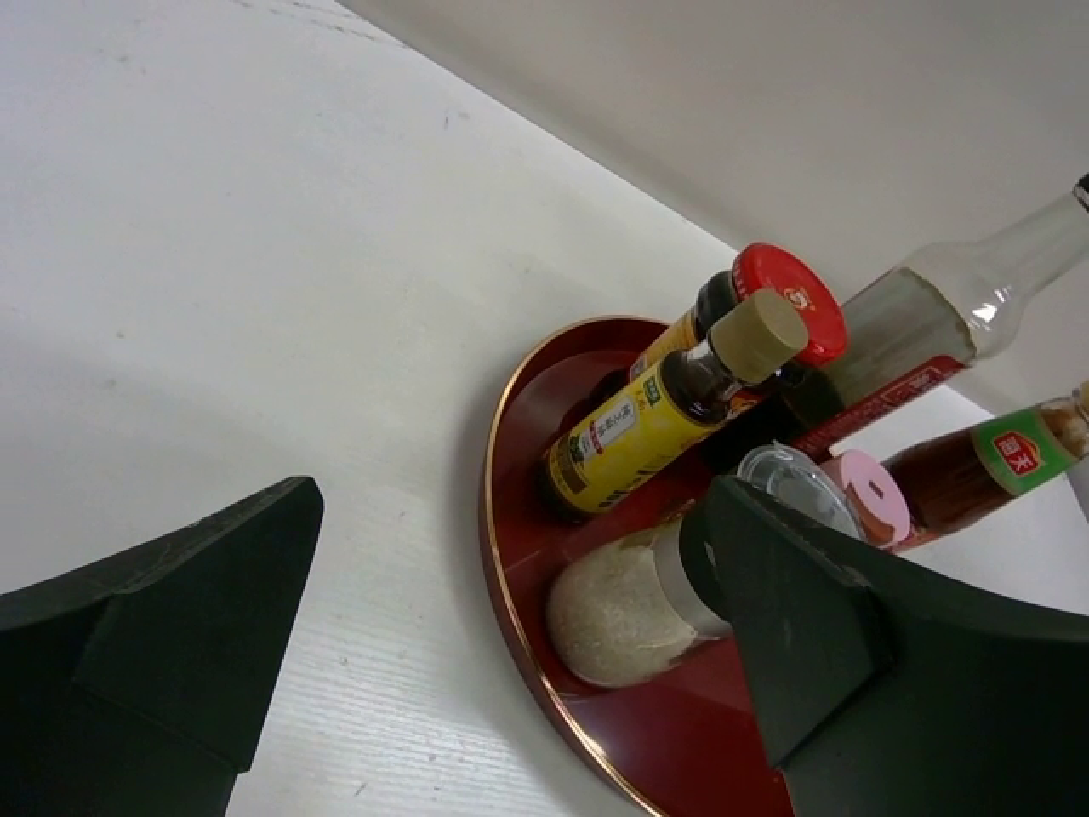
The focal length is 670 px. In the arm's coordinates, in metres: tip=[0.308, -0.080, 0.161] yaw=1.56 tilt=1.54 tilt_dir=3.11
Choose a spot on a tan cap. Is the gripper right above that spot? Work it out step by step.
Tan cap: pixel (761, 332)
Going straight down, the gripper lands at: (316, 664)
Gap right in the picture ≈ 0.098 m
Gap up in the picture ≈ 0.092 m
Picture right, in the arm's axes = (cos(yaw), sin(yaw)) = (cos(1.56), sin(1.56)) = (0.011, 1.000)
Picture up, in the arm's axes = (-sin(yaw), cos(yaw)) = (-1.000, 0.011)
Move = gap right × picture right + gap up × picture up = 0.098 × (0.011, 1.000) + 0.092 × (-1.000, 0.011) = (-0.091, 0.099) m
Target = tip + move = (0.308, -0.080) + (-0.091, 0.099) = (0.217, 0.019) m
Length of the move = √((-0.091)² + 0.099²) = 0.134 m
Lined up (within 0.02 m)? 0.134 ≥ 0.02, so no
